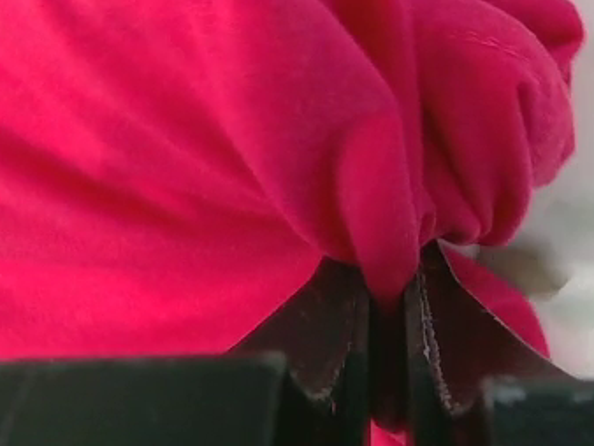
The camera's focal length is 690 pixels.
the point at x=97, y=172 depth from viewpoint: 14.7cm.
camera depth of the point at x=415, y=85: 11.2cm.
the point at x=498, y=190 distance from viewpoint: 12.3cm.
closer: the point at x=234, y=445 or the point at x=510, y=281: The point at x=234, y=445.
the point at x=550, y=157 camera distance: 12.4cm.
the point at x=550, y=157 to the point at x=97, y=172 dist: 9.0cm.
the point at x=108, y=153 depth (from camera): 14.2cm.
